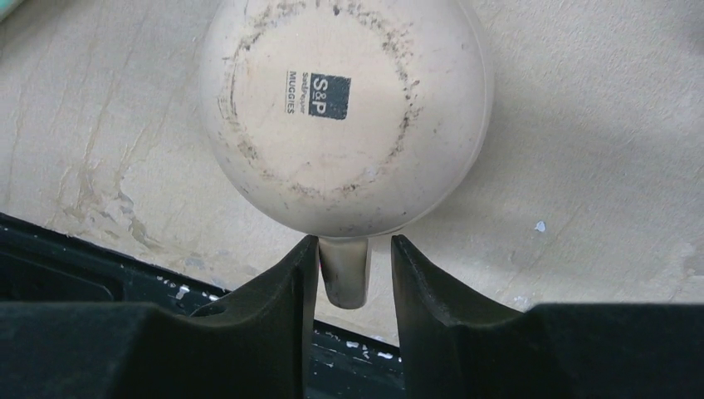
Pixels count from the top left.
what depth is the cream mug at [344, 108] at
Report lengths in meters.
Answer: About 0.089 m from the camera.
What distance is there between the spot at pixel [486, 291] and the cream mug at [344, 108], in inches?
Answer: Close to 5.9 in.
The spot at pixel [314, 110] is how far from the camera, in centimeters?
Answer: The spot at pixel [314, 110] sits about 9.0 cm away.
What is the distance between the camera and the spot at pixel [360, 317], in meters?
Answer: 0.214 m.
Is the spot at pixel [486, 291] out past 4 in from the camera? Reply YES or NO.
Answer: YES.
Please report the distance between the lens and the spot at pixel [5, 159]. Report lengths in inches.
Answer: I'd say 8.5 in.
